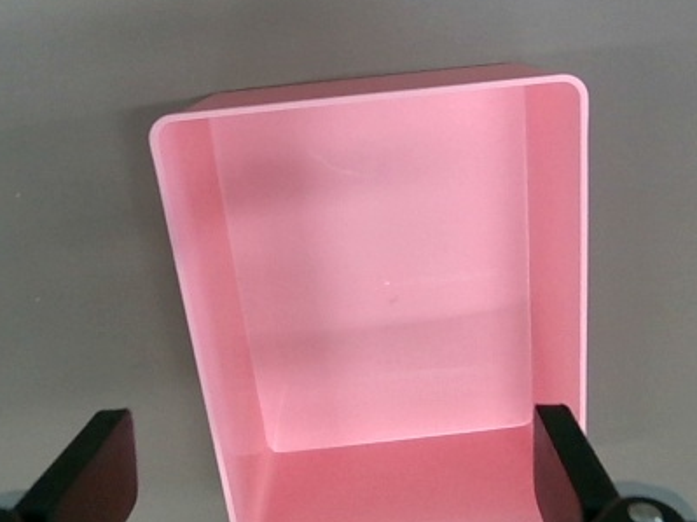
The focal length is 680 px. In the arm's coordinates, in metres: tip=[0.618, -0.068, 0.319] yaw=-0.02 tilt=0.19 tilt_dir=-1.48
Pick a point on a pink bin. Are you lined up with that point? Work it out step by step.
Pink bin: at (378, 234)
Going straight down, the gripper lands at: (349, 121)
Gap right in the picture ≈ 0.020 m
Gap up in the picture ≈ -0.086 m
Picture right, in the arm's axes = (cos(yaw), sin(yaw)) = (cos(-0.02), sin(-0.02)) = (1.000, -0.020)
Picture up, in the arm's axes = (-sin(yaw), cos(yaw)) = (0.020, 1.000)
Move = gap right × picture right + gap up × picture up = 0.020 × (1.000, -0.020) + (-0.086) × (0.020, 1.000) = (0.018, -0.086) m
Target = tip + move = (0.618, -0.068) + (0.018, -0.086) = (0.636, -0.154) m
Distance to move = √(0.018² + (-0.086)²) = 0.088 m
Lined up (within 0.02 m)? 0.088 ≥ 0.02, so no
